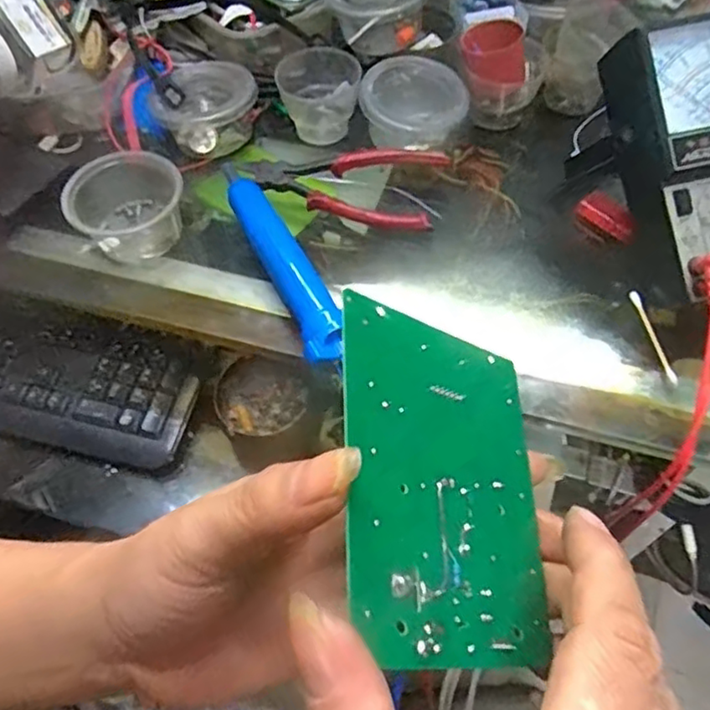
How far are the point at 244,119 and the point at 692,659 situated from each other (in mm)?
1110

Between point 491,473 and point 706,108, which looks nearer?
point 491,473

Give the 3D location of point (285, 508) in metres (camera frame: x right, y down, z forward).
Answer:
(-0.019, 0.043, 0.182)

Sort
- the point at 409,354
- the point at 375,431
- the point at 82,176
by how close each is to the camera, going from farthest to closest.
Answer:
the point at 82,176 → the point at 409,354 → the point at 375,431

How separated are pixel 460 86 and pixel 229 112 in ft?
0.56

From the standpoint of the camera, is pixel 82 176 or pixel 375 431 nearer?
pixel 375 431

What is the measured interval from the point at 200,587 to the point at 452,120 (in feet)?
1.27

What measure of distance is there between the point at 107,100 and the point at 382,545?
0.43m

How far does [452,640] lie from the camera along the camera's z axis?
0.19 m

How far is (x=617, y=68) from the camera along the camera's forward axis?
394mm

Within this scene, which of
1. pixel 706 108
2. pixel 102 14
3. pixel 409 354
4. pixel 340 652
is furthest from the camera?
pixel 102 14

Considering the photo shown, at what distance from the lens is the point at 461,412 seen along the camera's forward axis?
23.0 cm

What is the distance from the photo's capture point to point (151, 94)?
1.575ft

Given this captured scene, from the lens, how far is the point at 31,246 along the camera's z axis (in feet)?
1.52

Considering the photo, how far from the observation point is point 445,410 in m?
0.22

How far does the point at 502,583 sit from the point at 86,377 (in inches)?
16.33

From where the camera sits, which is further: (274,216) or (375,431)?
(274,216)

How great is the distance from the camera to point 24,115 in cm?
47.9

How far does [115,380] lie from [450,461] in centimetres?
37.9

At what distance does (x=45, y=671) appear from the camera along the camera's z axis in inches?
9.93

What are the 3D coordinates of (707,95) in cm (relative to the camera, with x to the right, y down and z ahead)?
(20.7, -15.3, 38.4)

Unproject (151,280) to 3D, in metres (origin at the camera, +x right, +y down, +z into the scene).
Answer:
(-0.141, -0.052, 0.451)

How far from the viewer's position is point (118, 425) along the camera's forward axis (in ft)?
1.65
